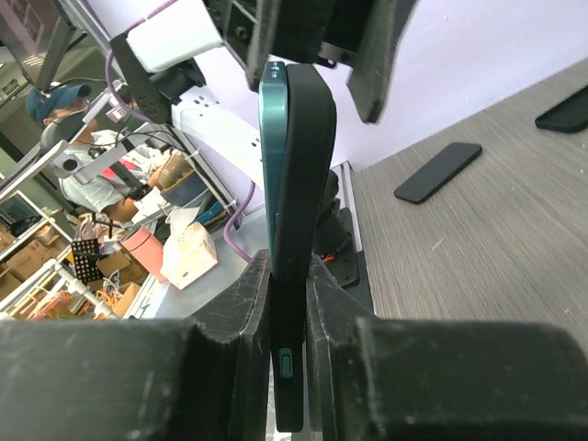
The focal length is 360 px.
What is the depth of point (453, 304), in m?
0.38
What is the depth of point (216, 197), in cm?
87.6
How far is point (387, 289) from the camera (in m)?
0.45
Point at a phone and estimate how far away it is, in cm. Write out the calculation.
Pixel: (457, 155)
Edges: (404, 200), (471, 143)
Span in pixels = √((471 - 404)² + (200 - 143)²) = 88 px
Physical span ≈ 14.9 cm
Distance from the camera = focal length × physical span / span in pixels = 360 × 14.9 / 88 = 61.0 cm
